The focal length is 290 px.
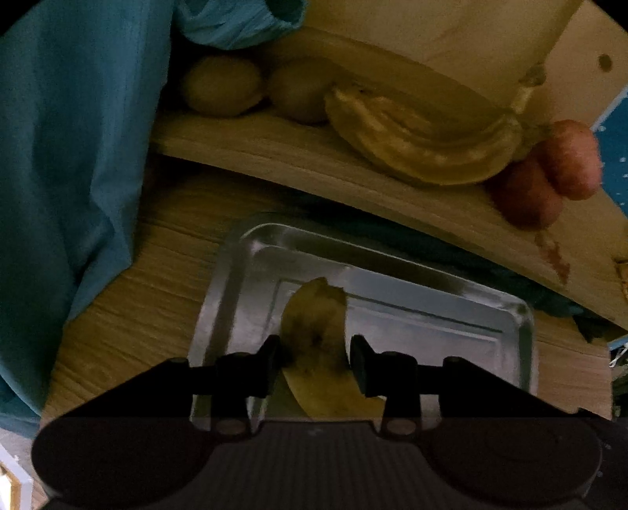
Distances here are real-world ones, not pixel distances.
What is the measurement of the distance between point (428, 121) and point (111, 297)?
0.274m

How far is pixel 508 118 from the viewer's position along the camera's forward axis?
5.91 inches

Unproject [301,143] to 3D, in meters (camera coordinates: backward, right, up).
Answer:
(-0.193, -0.010, 0.090)

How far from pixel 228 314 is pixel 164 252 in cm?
7.5

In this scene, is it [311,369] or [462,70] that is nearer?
[311,369]

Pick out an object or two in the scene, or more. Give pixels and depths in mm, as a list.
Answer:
- banana [318,353]: 132 mm

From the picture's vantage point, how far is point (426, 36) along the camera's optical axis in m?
0.165

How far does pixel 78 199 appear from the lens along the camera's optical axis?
0.141 m

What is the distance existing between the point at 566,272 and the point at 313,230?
259 millimetres

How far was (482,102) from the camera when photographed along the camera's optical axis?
0.183 metres

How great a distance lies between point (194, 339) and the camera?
0.165m

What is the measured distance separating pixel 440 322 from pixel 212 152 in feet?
0.713

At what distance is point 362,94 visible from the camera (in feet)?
0.548

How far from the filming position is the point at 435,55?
0.177 m

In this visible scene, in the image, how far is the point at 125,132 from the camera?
0.133 meters

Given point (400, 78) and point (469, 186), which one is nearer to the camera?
point (400, 78)

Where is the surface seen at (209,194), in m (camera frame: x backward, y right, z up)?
(-0.234, -0.092, 0.066)

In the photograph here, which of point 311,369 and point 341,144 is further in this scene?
point 341,144
